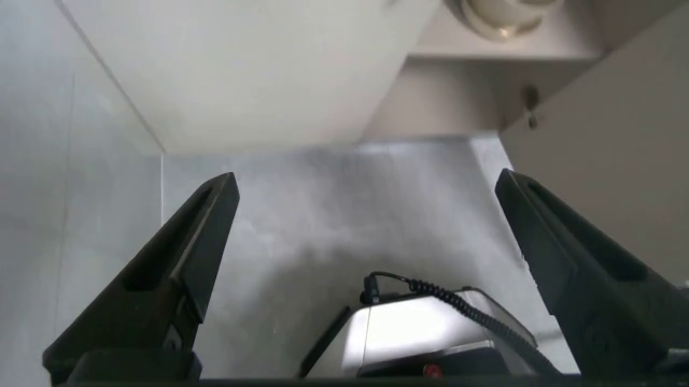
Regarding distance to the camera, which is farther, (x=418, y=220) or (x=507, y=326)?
(x=418, y=220)

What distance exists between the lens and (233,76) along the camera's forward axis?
46.8cm

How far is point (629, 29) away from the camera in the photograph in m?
0.550

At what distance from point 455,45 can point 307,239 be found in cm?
50.5

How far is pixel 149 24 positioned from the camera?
1.174 feet

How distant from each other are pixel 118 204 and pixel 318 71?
0.357 meters

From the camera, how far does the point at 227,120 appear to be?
58.2 cm

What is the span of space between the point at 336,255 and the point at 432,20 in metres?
0.519

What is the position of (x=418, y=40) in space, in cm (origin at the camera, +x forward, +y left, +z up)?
(45.7, -10.0, 20.5)

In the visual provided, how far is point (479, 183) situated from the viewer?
0.934 meters

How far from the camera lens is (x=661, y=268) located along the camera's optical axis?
58.9 centimetres

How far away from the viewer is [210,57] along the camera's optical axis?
1.386ft

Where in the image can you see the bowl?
(497, 13)

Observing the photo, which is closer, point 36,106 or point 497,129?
point 36,106

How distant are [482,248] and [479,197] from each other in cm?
13.7

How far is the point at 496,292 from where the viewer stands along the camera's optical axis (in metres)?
0.862

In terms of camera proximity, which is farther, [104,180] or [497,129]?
[497,129]

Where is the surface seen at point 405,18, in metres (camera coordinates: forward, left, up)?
(0.415, -0.075, 0.212)
